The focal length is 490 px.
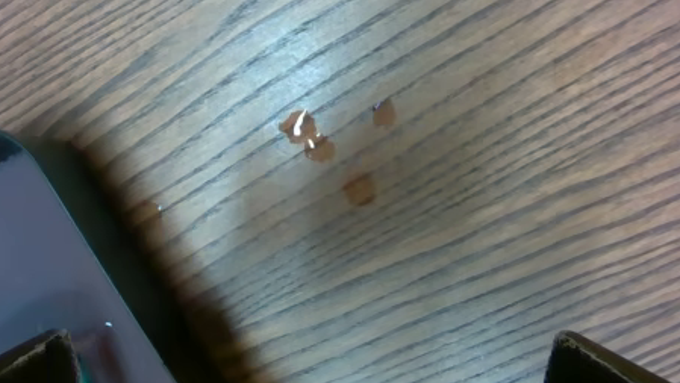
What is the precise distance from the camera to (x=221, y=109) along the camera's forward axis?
0.636 feet

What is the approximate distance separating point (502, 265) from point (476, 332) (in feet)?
0.099

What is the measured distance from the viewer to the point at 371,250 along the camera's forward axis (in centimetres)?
20.3

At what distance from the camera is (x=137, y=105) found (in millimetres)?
194

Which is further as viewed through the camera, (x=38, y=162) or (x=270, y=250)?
(x=270, y=250)

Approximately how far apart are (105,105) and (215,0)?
0.062m

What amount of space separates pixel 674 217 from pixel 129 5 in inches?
9.05

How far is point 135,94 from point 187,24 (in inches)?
1.38

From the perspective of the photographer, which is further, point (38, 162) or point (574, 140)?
point (574, 140)

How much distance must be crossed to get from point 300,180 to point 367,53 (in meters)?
0.056

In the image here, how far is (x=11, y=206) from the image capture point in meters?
0.197

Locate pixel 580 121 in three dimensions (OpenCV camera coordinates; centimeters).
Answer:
(9.2, -2.7, 19.3)

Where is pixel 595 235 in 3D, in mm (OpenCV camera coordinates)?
(101, 17, 201)

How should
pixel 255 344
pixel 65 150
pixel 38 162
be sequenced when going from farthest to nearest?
pixel 255 344 → pixel 65 150 → pixel 38 162

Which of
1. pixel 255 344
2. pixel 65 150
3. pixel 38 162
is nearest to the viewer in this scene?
pixel 38 162

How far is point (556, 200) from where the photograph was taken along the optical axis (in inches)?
7.82

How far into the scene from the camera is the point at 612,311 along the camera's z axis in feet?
0.678

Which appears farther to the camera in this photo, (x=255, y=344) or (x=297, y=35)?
(x=255, y=344)

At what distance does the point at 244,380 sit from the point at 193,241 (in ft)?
0.216

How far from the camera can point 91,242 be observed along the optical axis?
0.572ft

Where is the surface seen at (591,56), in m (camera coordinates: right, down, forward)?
(0.094, -0.051, 0.189)

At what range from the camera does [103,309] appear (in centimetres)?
20.6

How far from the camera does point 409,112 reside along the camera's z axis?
0.193 meters
